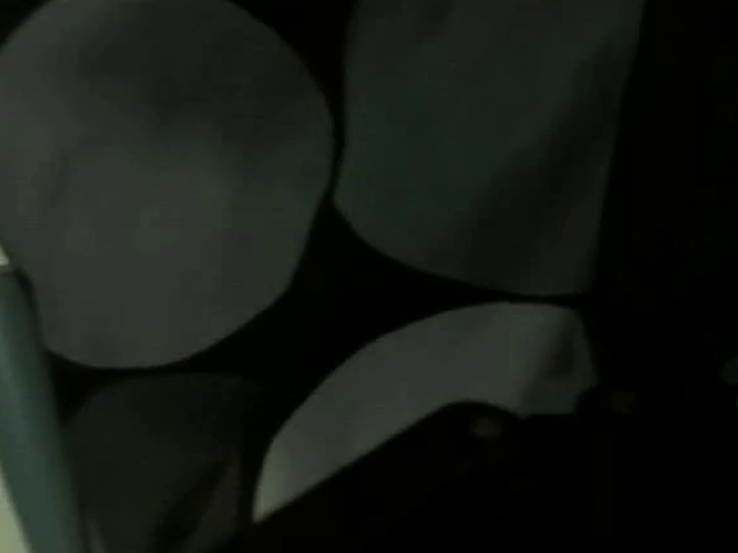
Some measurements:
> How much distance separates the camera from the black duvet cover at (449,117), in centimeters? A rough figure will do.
18 centimeters
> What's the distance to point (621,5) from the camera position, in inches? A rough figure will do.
7 inches
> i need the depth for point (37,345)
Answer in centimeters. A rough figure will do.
28 centimeters
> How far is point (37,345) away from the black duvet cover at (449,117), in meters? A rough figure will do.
0.16 meters
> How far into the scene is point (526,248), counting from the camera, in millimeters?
180 millimeters
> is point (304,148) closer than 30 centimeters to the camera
Yes
